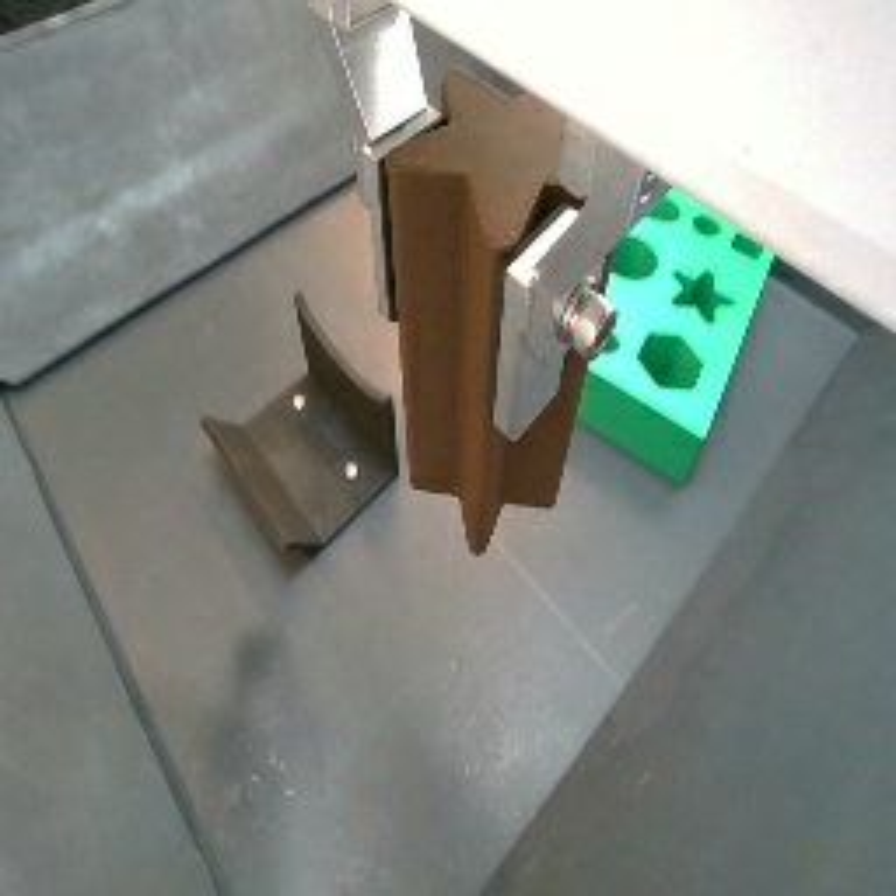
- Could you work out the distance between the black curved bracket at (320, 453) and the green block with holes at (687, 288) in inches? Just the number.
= 13.8
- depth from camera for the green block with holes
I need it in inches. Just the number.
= 19.7
